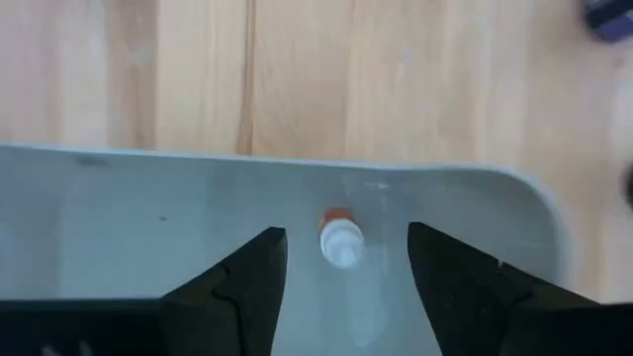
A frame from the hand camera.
How far to the left or right of where the gripper is pointing is the small bottle @ (350, 242)?
-> Right: 0.1 inches.
What distance is the small bottle @ (350, 242) from the camera at?
a) 9.3 inches
b) 17.4 inches
c) 5.0 inches
-> c) 5.0 inches
From the wrist camera's point of view, how high or low is the small bottle @ (350, 242) relative to the gripper's aim?
-> Down: 0.5 inches.
